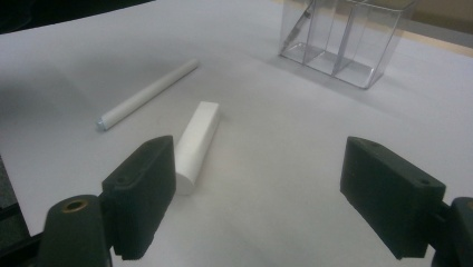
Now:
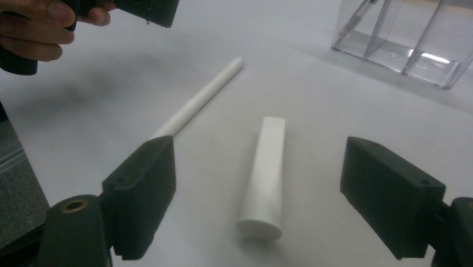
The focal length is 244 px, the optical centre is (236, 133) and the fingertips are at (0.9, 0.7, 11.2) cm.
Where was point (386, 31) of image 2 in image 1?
[324, 43]
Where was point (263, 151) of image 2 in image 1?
[193, 125]
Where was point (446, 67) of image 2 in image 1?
[367, 72]
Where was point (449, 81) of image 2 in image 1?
[367, 84]
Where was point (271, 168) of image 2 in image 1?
[196, 137]
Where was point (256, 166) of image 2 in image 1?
[184, 135]
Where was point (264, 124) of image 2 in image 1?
[199, 106]
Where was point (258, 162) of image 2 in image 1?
[186, 132]
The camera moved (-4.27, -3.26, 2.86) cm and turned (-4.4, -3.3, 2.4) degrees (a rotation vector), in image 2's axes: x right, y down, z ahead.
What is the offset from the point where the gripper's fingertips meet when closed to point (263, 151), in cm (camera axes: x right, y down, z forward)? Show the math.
Match in image 1: (193, 125)
Lens distortion: small
With the camera's turn undone = (193, 125) rotated by (4.4, 3.3, -2.4) degrees = (206, 108)
Parallax in x = 206 − 263 = -57 px
Pixels from centre = 206 − 236 = -30 px
Depth = (focal length × move right − pixels from centre × move ahead) / parallax = (244 × (-4.27) − (-30) × 2.86) / (-57) = (-1041.88 − (-85.8)) / (-57) = -956.08 / (-57) = 16.8 cm
Right of the camera = (x − centre x) × depth / focal length = (263 − 236) × 16.8 / 244 = 1.9 cm
Down from the camera = (y − centre y) × depth / focal length = (151 − 133) × 16.8 / 244 = 1.2 cm
Offset = (right, down, depth) − fingertips = (1.9, 1.2, 16.8) − (0.9, 0.7, 11.2) = (1.0, 0.5, 5.6) cm
If I closed now, would that point be between the fingertips? no
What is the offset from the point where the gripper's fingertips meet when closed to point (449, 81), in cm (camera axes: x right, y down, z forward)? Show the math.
Match in image 1: (367, 84)
Lens distortion: small
With the camera's turn undone = (367, 84) rotated by (4.4, 3.3, -2.4) degrees = (386, 56)
Parallax in x = 386 − 449 = -63 px
Pixels from centre = 386 − 236 = 150 px
Depth = (focal length × move right − pixels from centre × move ahead) / parallax = (244 × (-4.27) − 150 × 2.86) / (-63) = (-1041.88 − 429) / (-63) = -1470.88 / (-63) = 23.3 cm
Right of the camera ≈ 20.6 cm
Down from the camera ≈ -5.0 cm
Offset = (right, down, depth) − fingertips = (20.6, -5.0, 23.3) − (0.9, 0.7, 11.2) = (19.7, -5.7, 12.1) cm
If I closed now, would that point be between the fingertips? no
